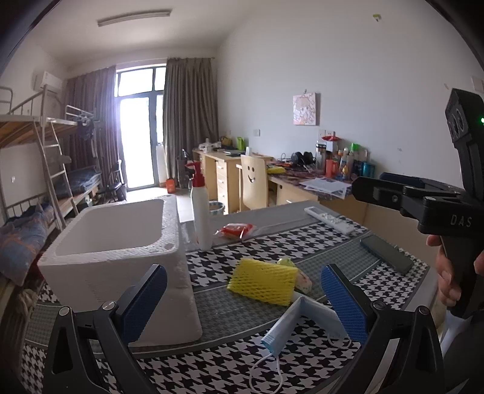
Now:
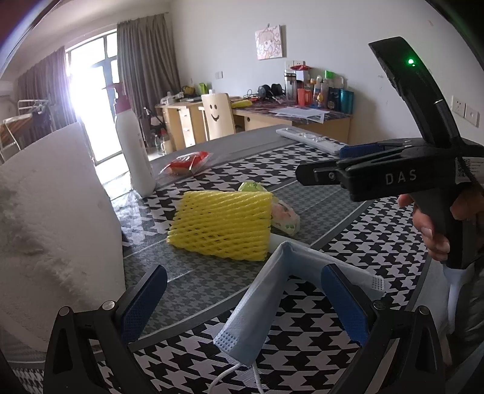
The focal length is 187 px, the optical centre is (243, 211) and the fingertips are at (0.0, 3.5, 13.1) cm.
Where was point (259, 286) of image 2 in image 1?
[287, 315]
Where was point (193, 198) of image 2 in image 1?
[248, 263]
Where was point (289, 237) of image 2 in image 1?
[304, 294]
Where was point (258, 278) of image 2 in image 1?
[286, 312]
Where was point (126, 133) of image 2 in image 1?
[199, 203]
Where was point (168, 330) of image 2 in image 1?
[227, 338]
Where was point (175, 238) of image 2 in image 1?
[233, 286]
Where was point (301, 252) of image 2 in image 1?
[310, 302]
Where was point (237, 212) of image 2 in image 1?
[276, 276]
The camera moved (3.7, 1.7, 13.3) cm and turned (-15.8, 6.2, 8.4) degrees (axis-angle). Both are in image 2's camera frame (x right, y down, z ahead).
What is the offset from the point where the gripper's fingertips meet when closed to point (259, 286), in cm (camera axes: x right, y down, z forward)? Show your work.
In image 1: (287, 315)
Lens distortion: too large to triangulate
Depth by eye ≈ 11.3 cm
Right of the camera ≈ 1.0 cm
Down from the camera ≈ 4.8 cm
Offset = (right, down, depth) - fingertips = (1.0, 4.8, 11.3) - (0.0, 3.5, 13.1) = (1.0, 1.3, -1.8) cm
Between the fingers? yes
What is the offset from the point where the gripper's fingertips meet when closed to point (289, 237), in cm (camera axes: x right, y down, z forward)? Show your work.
In image 1: (304, 294)
Lens distortion: too large to triangulate
Depth by eye ≈ 19.8 cm
Right of the camera = (x - centre x) × depth / focal length = (289 - 243) × 19.8 / 187 = 4.9 cm
Down from the camera = (y - centre y) × depth / focal length = (237 - 211) × 19.8 / 187 = 2.8 cm
Offset = (right, down, depth) - fingertips = (4.9, 2.8, 19.8) - (0.0, 3.5, 13.1) = (4.9, -0.7, 6.7) cm
Between the fingers? no
